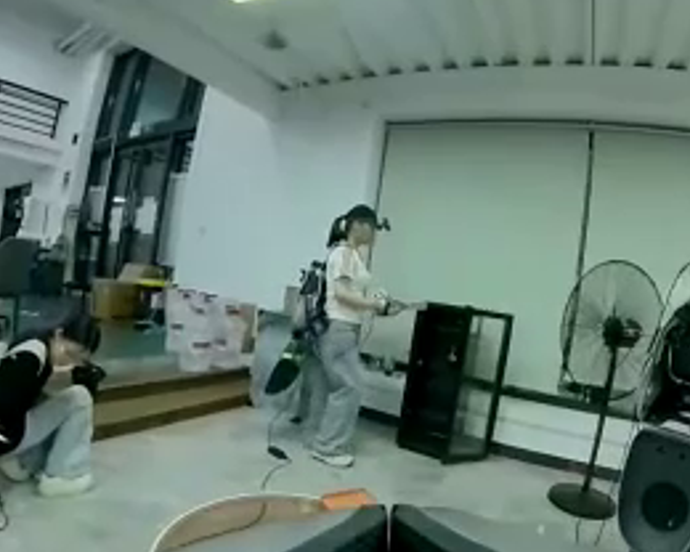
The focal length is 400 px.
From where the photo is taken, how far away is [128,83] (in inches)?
184.41

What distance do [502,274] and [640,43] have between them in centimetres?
188.4

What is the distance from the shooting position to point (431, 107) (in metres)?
3.075

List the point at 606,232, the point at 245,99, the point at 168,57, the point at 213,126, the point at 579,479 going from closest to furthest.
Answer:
the point at 579,479 < the point at 606,232 < the point at 168,57 < the point at 245,99 < the point at 213,126

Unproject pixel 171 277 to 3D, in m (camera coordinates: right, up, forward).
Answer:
(-2.183, -0.001, 4.879)

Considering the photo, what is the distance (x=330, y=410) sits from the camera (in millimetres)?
2333

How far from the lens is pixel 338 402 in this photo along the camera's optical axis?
2314 mm

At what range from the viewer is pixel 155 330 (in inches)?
163.03

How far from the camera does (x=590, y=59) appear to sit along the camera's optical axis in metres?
2.341

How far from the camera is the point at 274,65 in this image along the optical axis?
132.42 inches

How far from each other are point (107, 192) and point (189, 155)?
120.6 centimetres

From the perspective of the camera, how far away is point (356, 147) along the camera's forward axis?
11.346 ft

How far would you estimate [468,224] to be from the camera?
3.068 meters

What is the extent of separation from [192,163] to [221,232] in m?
1.055

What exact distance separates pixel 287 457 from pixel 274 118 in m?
3.195

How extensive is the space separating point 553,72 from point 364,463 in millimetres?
3043

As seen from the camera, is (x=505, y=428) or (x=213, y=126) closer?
(x=505, y=428)

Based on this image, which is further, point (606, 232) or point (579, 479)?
point (606, 232)

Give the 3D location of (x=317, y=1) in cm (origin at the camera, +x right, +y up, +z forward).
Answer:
(-21.0, 182.0, 239.9)

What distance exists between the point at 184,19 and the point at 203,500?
3.252m

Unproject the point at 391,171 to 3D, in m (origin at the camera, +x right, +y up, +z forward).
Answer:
(0.399, 0.925, 3.451)

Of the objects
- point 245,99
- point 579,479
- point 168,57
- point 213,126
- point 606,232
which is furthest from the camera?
point 213,126

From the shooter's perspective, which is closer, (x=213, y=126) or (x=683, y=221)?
(x=683, y=221)
